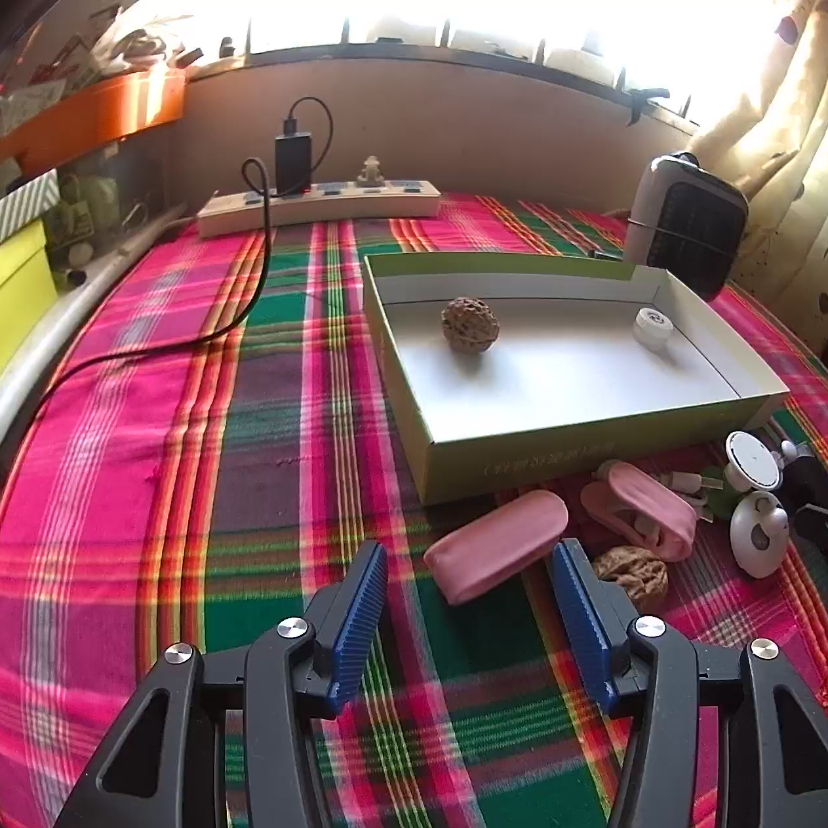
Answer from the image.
Tell me if the walnut near (470,324) would slide into a 2 inches opening without touching the sides. Write 1 for yes and 0 for no.
1
Which is the more distant of the walnut near (470,324) and the power strip?
When the walnut near (470,324) and the power strip are compared by camera distance, the farther is the power strip.
